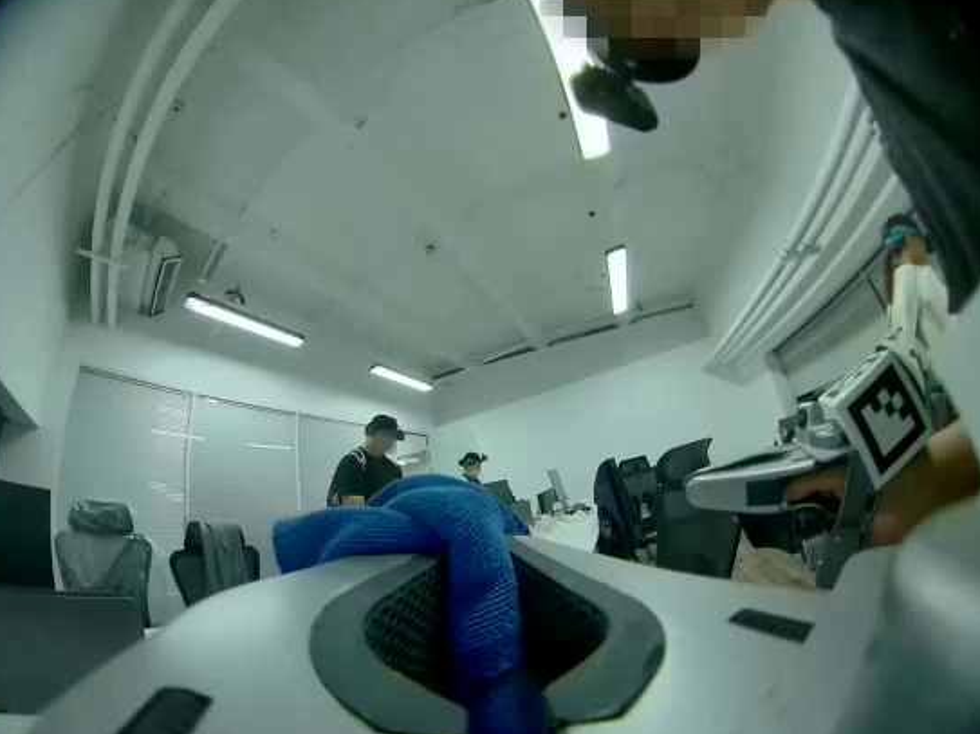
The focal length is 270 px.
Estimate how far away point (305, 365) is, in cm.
321.9
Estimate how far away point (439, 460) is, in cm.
510.7
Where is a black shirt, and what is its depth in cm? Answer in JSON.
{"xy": [354, 482], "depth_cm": 161.0}
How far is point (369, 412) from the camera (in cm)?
401.9
